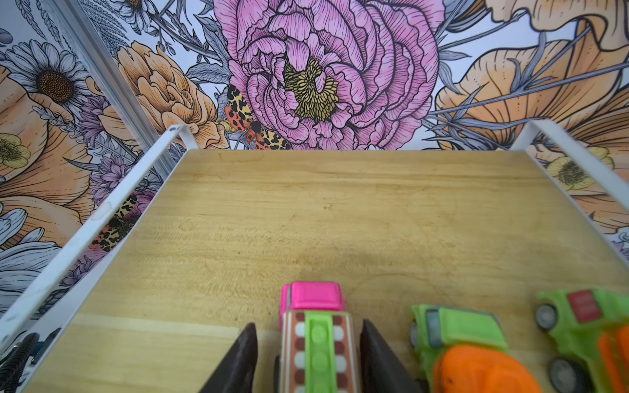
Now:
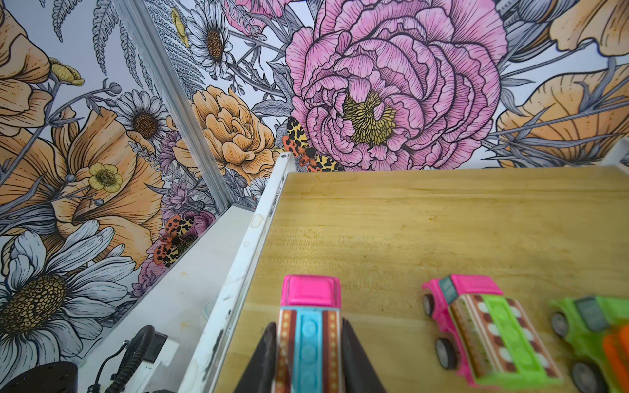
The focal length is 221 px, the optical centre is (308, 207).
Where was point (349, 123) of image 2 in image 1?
[291, 94]
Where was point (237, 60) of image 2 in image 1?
[160, 10]
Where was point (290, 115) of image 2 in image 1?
[229, 82]
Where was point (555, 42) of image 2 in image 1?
[491, 11]
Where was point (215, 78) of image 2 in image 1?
[139, 32]
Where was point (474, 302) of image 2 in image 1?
[293, 322]
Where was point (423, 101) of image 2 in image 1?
[364, 72]
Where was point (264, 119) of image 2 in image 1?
[202, 86]
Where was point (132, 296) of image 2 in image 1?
[63, 284]
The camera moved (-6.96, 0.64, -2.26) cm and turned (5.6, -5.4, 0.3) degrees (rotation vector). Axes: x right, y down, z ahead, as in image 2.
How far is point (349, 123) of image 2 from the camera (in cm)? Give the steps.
Same point in image 1: (291, 94)
Lens distortion: small, but non-square pixels can throw off triangulation
Depth by eye ≈ 41.7 cm
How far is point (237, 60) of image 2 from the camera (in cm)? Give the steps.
Same point in image 1: (160, 10)
Lens distortion: small, but non-square pixels can throw off triangulation
Depth by eye ≈ 44.2 cm
